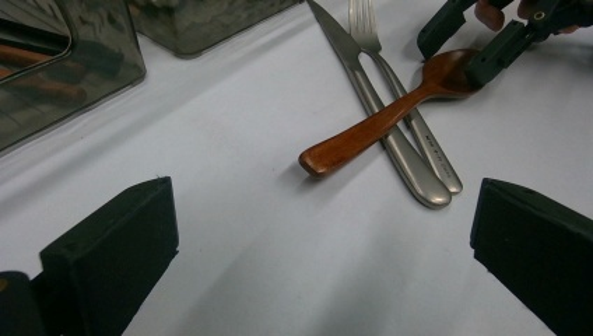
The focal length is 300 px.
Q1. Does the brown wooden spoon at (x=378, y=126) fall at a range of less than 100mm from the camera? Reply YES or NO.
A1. NO

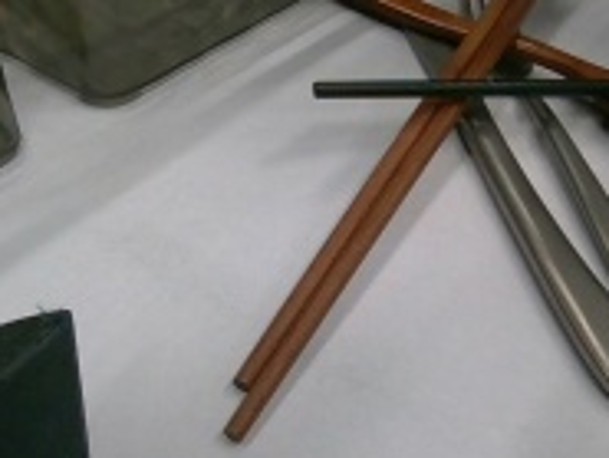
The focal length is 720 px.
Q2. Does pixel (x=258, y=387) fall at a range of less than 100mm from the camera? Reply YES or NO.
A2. NO

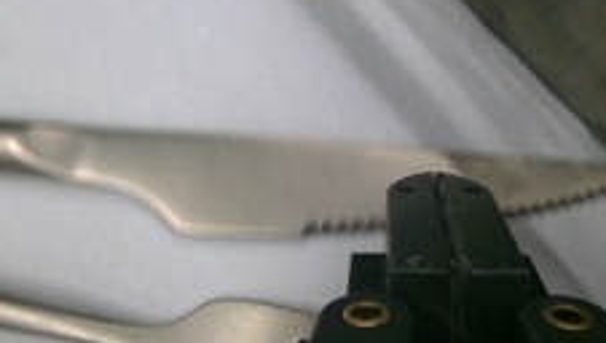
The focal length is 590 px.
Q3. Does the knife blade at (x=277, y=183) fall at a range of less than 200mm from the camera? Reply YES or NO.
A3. YES

